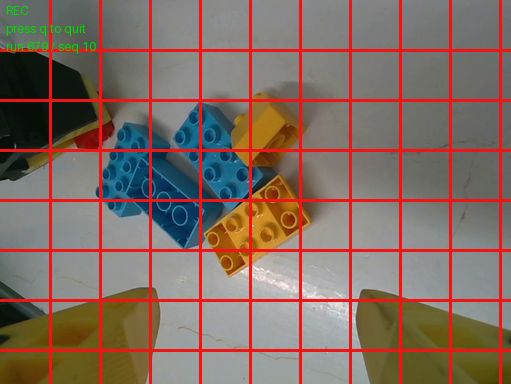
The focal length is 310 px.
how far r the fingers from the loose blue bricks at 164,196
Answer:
13.4 centimetres
